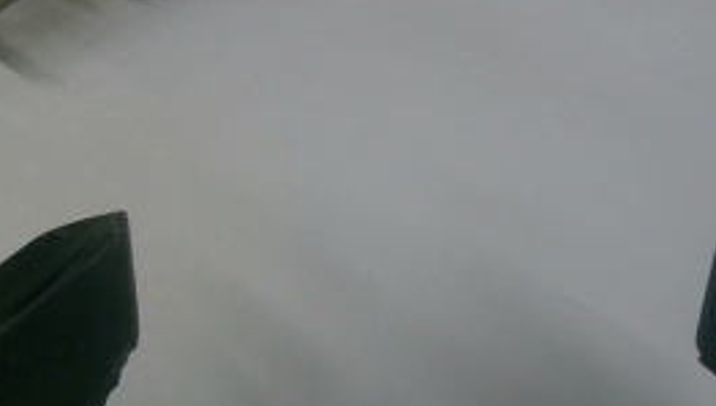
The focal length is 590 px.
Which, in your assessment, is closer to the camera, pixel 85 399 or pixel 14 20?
pixel 85 399

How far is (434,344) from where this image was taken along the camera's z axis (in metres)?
0.18

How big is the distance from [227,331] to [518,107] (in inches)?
5.68

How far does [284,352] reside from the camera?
0.18 meters

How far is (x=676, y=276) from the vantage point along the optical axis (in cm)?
19.1

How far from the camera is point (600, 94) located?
0.808ft

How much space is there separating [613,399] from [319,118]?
14.4 centimetres

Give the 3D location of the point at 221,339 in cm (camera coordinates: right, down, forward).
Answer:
(-4.1, 4.1, 17.8)

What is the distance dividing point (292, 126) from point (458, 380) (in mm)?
118

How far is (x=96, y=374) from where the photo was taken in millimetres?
76

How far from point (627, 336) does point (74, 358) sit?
0.519 feet

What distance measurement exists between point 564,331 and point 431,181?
70 mm

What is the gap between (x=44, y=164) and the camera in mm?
223

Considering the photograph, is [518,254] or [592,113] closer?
[518,254]

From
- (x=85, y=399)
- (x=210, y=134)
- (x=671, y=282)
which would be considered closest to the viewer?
(x=85, y=399)

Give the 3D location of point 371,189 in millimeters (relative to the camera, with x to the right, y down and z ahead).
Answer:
(5, -5, 214)

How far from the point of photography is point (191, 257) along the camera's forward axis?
0.646ft

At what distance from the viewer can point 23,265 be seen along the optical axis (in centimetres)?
7.1

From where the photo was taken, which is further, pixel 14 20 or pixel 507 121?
pixel 14 20

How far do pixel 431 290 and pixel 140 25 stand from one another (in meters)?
0.19

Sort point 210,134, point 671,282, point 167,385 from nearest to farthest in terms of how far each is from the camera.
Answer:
point 167,385
point 671,282
point 210,134

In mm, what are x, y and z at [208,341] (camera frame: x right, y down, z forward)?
(-45, 42, 178)

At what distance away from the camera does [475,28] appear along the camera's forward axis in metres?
0.27
